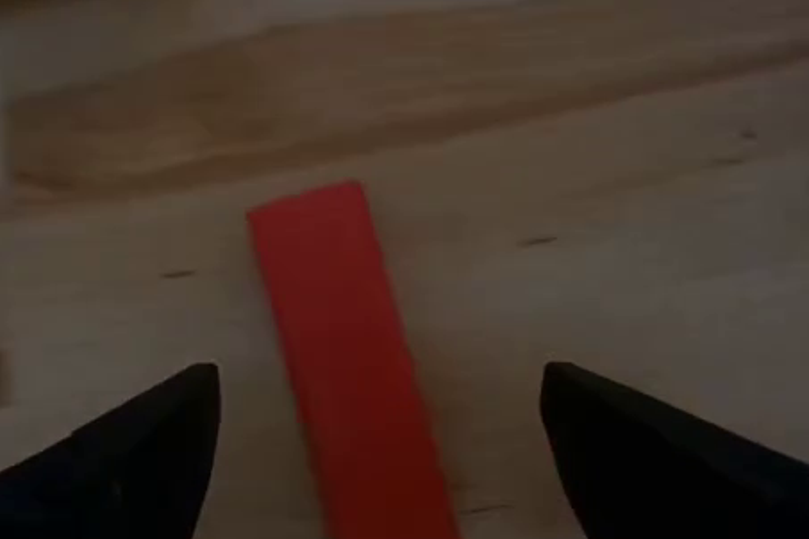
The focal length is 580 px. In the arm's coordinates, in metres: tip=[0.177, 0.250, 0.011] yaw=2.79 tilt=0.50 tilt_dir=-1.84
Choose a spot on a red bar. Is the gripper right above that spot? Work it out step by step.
Red bar: at (350, 377)
Where the gripper would land: (383, 392)
Error right in the image ≈ -0.008 m
Error up in the image ≈ 0.004 m
Image right, in the arm's axes = (cos(yaw), sin(yaw)) = (cos(2.79), sin(2.79)) = (-0.939, 0.344)
Image up, in the arm's axes = (-sin(yaw), cos(yaw)) = (-0.344, -0.939)
Move = error right × image right + error up × image up = -0.008 × (-0.939, 0.344) + 0.004 × (-0.344, -0.939) = (0.006, -0.007) m
Goal = tip + move = (0.177, 0.250) + (0.006, -0.007) = (0.183, 0.243) m
Length of the move = √(0.006² + (-0.007)²) = 0.009 m
Lined up (within 0.02 m)? 0.009 < 0.02, so yes
